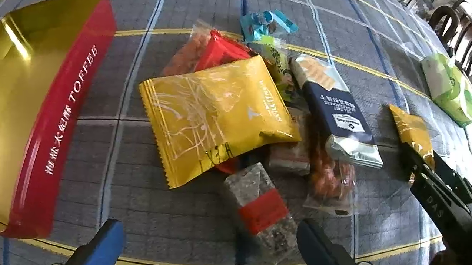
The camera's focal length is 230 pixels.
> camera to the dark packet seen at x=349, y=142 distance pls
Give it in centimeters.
~13.8 centimeters.
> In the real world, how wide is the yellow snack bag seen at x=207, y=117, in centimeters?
~5.9 centimeters.
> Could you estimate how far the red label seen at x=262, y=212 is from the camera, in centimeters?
~12.8 centimeters.
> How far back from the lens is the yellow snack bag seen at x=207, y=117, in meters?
~0.136 meters.
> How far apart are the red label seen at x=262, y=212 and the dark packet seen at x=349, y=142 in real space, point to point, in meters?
~0.079 meters.
